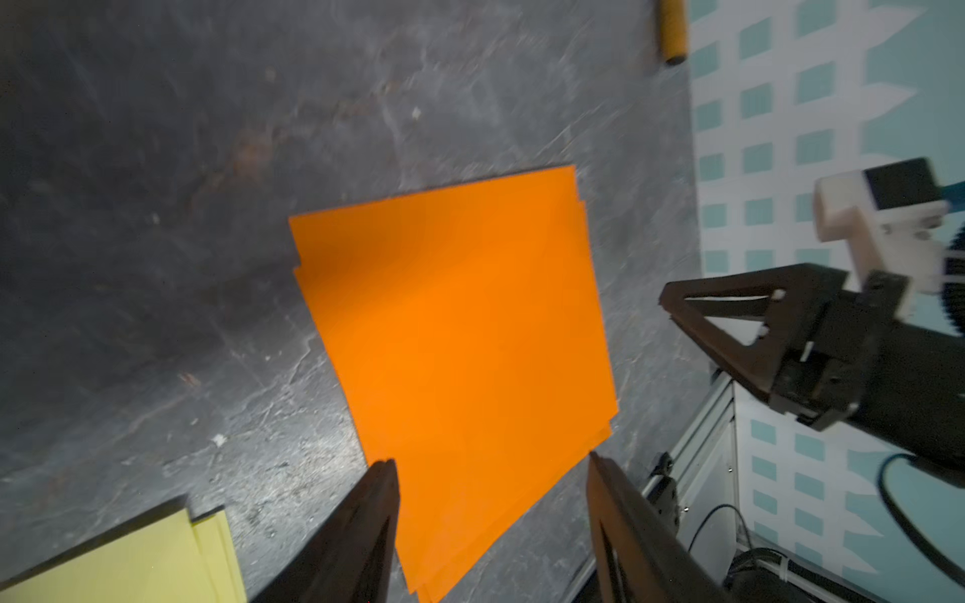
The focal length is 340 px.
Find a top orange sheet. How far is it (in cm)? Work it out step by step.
Pixel: (447, 281)
Opposite edges: (430, 191), (496, 537)
Size in pixels = √((496 − 430)² + (537 − 191)²) = 352 px
True size ≈ 20.9 cm
Distance = focal length × true size / size in pixels = 340 × 20.9 / 352 = 20.2 cm
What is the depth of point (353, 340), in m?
0.159
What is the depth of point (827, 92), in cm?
34.6
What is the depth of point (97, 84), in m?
0.106
